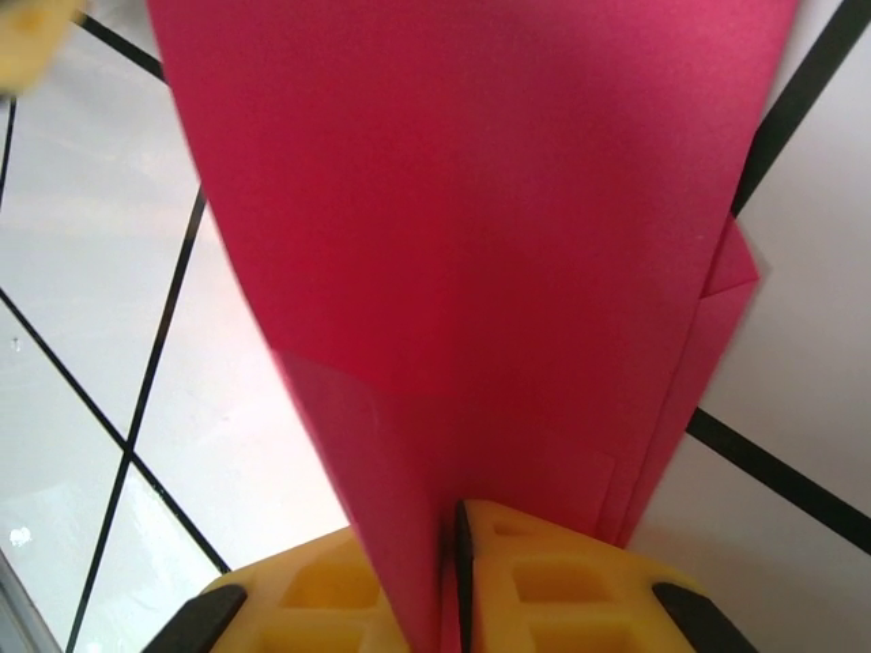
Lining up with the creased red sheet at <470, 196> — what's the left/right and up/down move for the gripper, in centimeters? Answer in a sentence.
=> Getting the TCP in line with the creased red sheet at <470, 196> takes 0 cm right and 6 cm up.
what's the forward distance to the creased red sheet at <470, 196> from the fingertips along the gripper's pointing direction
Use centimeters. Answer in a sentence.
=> In the pointing direction, the distance still to close between the jaws and the creased red sheet at <470, 196> is 1 cm.
